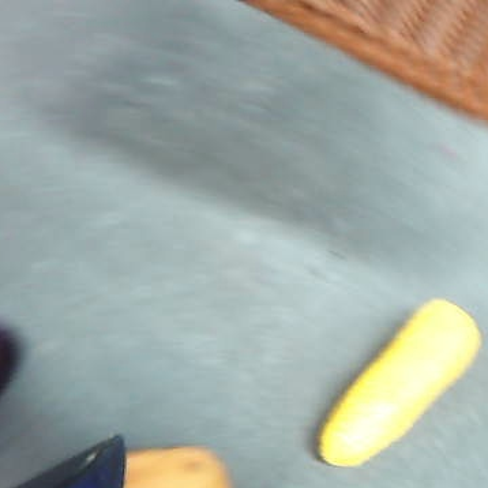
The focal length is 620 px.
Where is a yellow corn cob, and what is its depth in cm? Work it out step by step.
Pixel: (430, 353)
Edges: (370, 364), (423, 410)
Size in pixels = sqrt((423 - 370)^2 + (410 - 364)^2) = 70 px
Real size ≈ 4.3 cm
Depth = focal length * real size / size in pixels = 620 * 4.3 / 70 = 38.1 cm
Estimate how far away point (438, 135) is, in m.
0.555
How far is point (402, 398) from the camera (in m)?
0.367
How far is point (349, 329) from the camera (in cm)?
43.1
